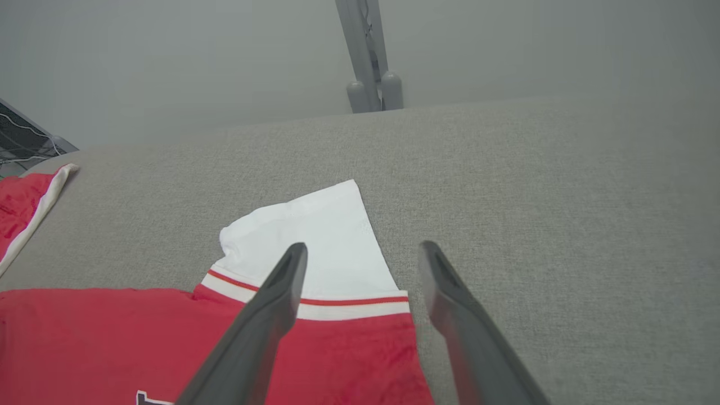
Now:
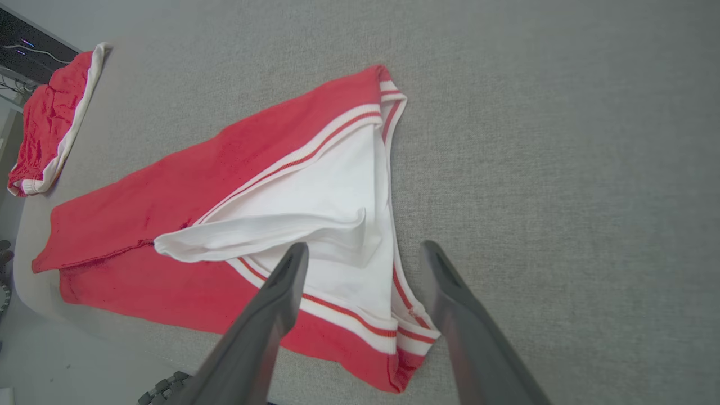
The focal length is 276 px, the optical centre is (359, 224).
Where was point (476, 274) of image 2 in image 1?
out of view
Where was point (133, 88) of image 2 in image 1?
[90, 247]
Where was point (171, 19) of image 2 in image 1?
[157, 173]
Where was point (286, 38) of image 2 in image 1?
hidden
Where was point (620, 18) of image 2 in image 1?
[642, 382]
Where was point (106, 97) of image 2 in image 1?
[54, 238]
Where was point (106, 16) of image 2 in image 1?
[84, 105]
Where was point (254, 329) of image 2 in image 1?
on the gripper
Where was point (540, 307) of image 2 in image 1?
out of view
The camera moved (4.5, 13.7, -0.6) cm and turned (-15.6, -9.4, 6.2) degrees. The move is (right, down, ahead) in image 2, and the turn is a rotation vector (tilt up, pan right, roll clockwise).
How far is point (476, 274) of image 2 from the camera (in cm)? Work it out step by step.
In image 1: out of view, so can't triangulate
Estimated depth: about 14.1 cm
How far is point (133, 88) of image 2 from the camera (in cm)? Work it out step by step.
In image 1: (90, 247)
Lens distortion: too large to triangulate
Estimated depth: about 33.0 cm
